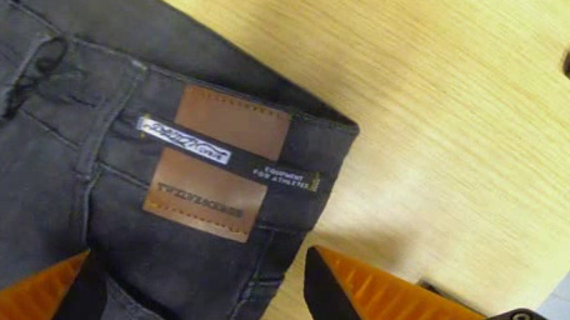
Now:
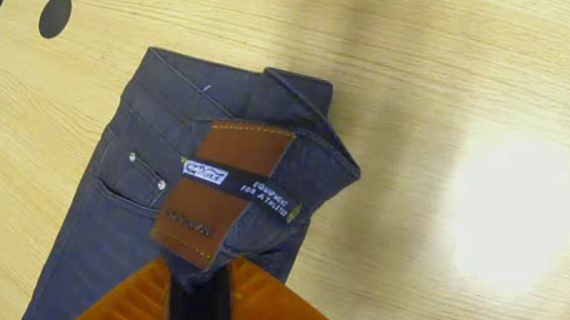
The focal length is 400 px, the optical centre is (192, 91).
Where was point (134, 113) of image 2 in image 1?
out of view
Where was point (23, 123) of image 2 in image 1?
out of view
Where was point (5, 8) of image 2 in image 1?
out of view
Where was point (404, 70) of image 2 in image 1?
out of view
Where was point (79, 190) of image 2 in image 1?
out of view
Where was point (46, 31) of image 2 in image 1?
out of view
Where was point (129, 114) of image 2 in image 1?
out of view
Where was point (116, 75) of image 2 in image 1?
out of view
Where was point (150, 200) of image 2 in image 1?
out of view
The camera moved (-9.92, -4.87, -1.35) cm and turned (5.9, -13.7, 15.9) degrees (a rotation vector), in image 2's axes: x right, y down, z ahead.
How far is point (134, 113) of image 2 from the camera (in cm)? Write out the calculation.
Same point in image 1: out of view, so can't triangulate
Estimated depth ≈ 32.7 cm
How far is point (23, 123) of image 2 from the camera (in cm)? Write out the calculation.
Same point in image 1: out of view, so can't triangulate
Estimated depth ≈ 39.9 cm
